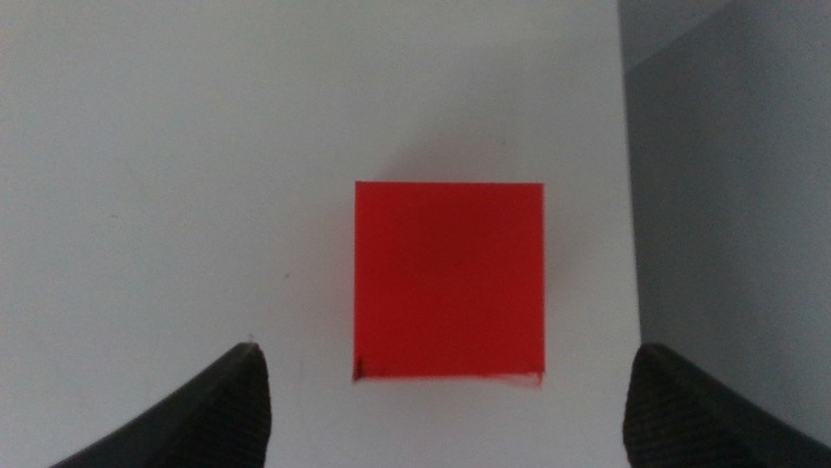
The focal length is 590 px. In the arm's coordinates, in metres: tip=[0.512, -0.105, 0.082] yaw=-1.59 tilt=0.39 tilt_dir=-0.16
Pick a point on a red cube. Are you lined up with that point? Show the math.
Red cube: at (451, 278)
Going straight down, the gripper lands at: (433, 357)
Error right in the image ≈ 0.005 m
Error up in the image ≈ 0.020 m
Image right, in the arm's axes = (cos(yaw), sin(yaw)) = (cos(-1.59), sin(-1.59)) = (-0.019, -1.000)
Image up, in the arm's axes = (-sin(yaw), cos(yaw)) = (1.000, -0.019)
Move = error right × image right + error up × image up = 0.005 × (-0.019, -1.000) + 0.020 × (1.000, -0.019) = (0.020, -0.005) m
New position = tip + move = (0.512, -0.105) + (0.020, -0.005) = (0.532, -0.110) m
Length of the move = √(0.020² + (-0.005)²) = 0.021 m
Lined up (within 0.02 m)? 0.021 ≥ 0.02, so no
